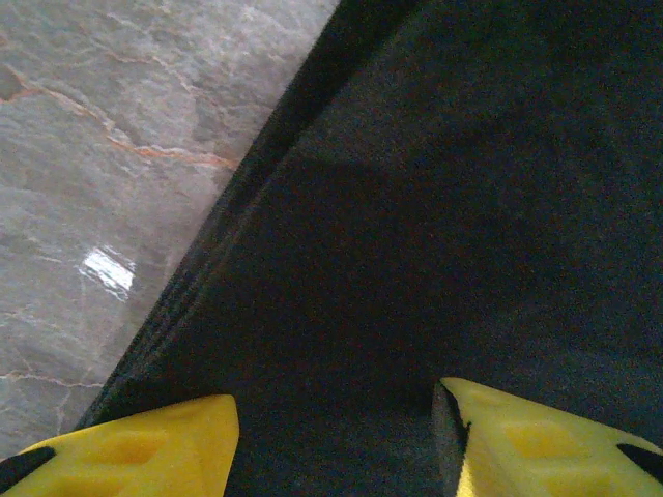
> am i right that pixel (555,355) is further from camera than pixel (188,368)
Yes.
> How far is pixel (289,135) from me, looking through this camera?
It's about 78 mm away.
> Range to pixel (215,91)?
About 75 mm from the camera.
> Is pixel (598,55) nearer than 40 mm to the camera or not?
No.
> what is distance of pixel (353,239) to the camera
It's about 86 mm away.
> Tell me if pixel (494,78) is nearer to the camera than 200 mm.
Yes.
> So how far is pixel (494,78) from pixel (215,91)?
Around 55 mm, point to point.
